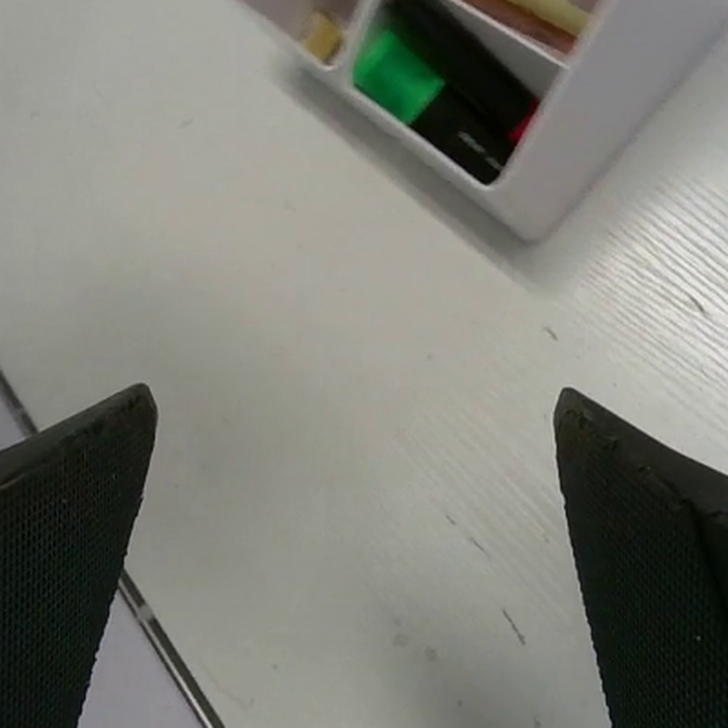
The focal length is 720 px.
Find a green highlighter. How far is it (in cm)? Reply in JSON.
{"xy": [393, 75], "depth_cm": 30.0}
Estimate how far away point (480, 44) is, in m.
0.288
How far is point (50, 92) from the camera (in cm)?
50.3
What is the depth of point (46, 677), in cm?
10.1
